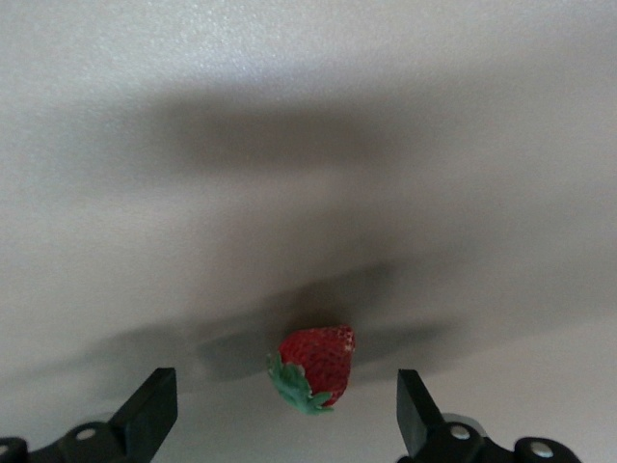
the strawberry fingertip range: 3.4 cm.
